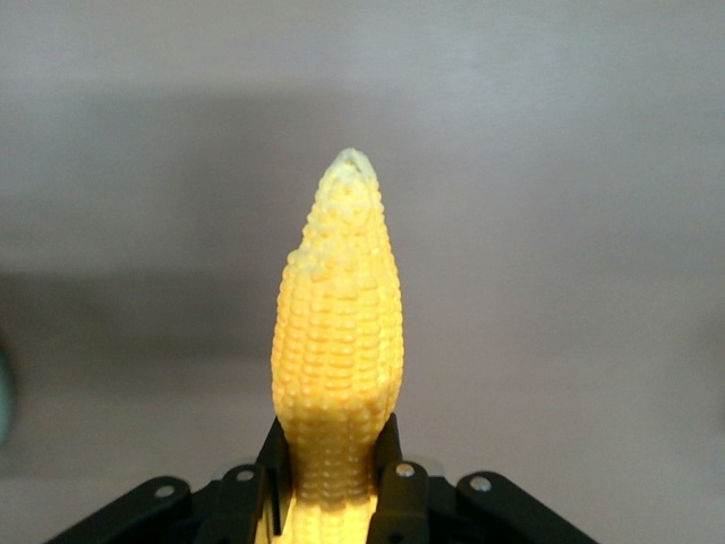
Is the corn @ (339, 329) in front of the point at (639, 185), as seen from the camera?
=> Yes.
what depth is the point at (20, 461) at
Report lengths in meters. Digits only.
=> 0.455
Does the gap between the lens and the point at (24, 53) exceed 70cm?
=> No.
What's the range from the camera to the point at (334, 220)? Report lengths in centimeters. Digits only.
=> 13.3
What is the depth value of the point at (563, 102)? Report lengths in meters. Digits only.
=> 0.325
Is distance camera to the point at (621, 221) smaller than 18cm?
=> No.
